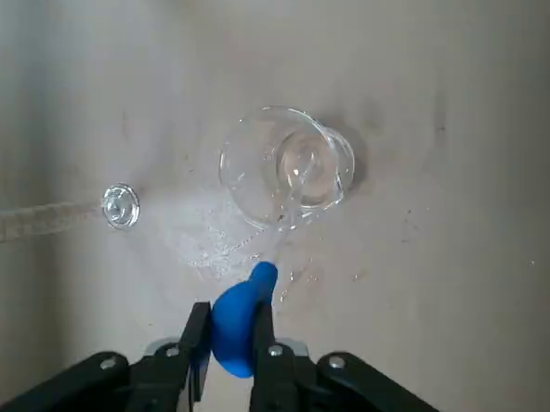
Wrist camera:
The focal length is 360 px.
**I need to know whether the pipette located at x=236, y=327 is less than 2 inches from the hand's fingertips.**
Yes.

